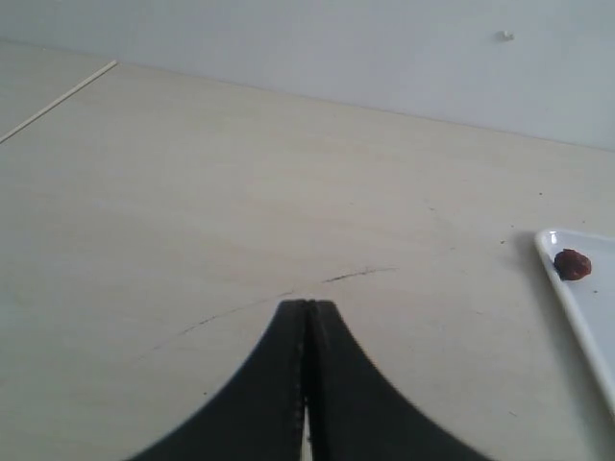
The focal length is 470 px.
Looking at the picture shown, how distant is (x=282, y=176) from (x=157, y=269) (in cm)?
18.0

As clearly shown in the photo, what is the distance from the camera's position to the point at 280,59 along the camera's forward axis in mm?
653

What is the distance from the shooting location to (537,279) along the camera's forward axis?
414 mm

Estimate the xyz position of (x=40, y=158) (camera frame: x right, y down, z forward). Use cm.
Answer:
(-26.1, -4.9, 47.1)

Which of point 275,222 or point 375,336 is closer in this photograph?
point 375,336

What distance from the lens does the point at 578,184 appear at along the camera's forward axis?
564 mm

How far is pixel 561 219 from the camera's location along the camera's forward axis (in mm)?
499

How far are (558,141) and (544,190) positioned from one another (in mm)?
155

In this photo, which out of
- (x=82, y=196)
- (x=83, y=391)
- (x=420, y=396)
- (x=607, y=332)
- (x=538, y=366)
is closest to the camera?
(x=83, y=391)

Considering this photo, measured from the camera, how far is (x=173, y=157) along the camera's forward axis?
19.87 inches

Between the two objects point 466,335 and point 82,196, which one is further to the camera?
point 82,196

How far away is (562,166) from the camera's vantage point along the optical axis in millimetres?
599

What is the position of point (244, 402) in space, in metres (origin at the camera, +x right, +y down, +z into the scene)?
(-0.009, 0.030, 0.073)

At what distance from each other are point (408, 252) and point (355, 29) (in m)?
0.33

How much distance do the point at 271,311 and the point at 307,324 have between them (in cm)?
25.2

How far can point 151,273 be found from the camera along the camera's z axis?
1.193ft

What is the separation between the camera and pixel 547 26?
583 millimetres
